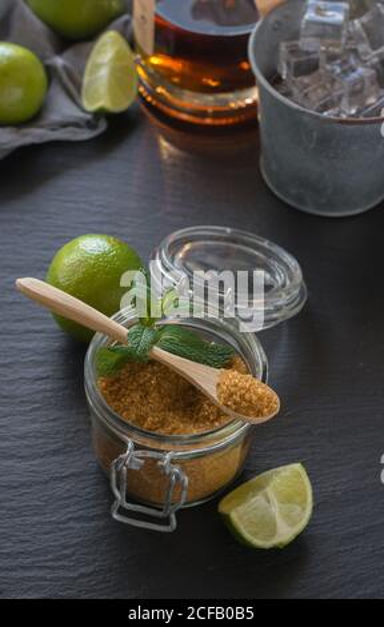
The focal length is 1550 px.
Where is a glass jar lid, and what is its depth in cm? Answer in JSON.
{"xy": [235, 260], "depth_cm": 83.4}
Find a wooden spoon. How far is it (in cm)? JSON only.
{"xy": [120, 335], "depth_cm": 70.5}
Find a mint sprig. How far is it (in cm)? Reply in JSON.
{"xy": [164, 342], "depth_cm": 70.9}
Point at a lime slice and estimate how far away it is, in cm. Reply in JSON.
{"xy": [270, 507], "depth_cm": 70.6}
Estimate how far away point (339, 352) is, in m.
0.797
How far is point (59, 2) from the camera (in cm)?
90.4
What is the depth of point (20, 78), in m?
0.866
